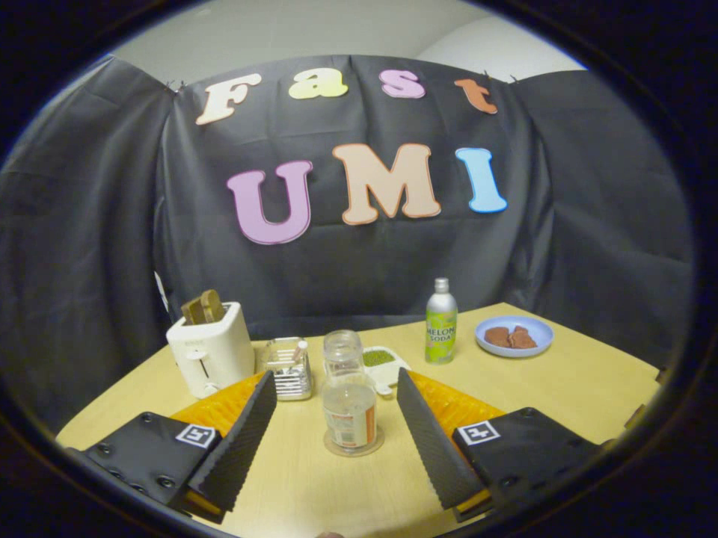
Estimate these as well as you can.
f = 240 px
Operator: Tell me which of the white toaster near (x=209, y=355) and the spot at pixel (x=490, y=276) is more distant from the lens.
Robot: spot at pixel (x=490, y=276)
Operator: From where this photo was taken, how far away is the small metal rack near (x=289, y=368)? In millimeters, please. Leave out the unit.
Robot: 349
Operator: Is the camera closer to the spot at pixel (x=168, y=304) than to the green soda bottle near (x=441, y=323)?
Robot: no
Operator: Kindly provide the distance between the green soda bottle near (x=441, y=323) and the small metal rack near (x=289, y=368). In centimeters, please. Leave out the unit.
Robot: 27.6
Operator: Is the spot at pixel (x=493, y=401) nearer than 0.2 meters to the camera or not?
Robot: no
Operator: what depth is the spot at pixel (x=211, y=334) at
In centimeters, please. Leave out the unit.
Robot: 31.1
